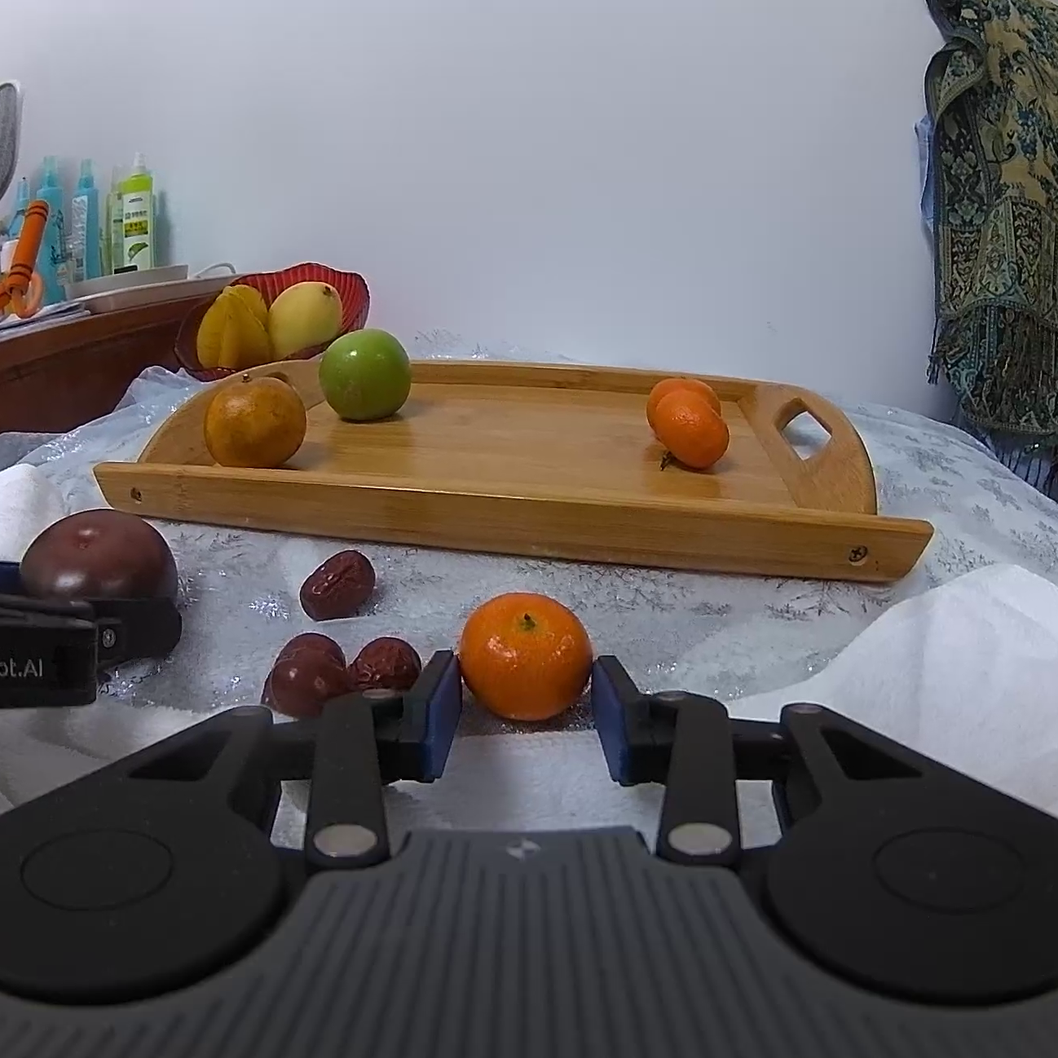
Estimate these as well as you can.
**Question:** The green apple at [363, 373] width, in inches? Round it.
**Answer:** 2 inches.

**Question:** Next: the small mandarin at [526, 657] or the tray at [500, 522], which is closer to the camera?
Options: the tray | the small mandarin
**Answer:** the small mandarin

